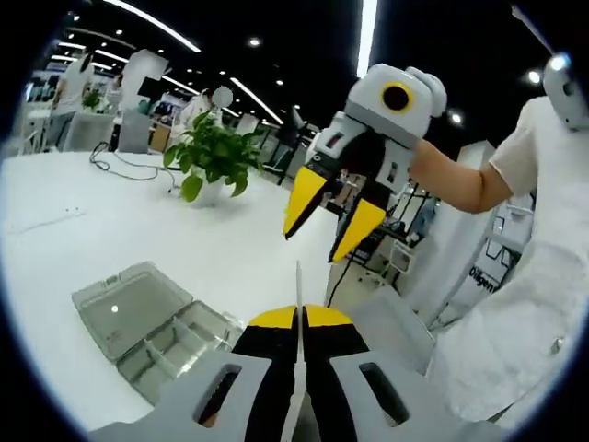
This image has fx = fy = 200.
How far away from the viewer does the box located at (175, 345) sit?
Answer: 17.3 centimetres
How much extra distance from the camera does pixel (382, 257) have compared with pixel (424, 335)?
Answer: 249.0 centimetres
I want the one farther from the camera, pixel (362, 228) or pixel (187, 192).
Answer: pixel (187, 192)
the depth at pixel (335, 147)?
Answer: 14.3 centimetres
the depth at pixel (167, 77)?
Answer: 321.2 centimetres
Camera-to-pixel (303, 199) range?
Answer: 12.5 centimetres
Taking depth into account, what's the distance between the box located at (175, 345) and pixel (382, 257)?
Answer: 289.5 centimetres
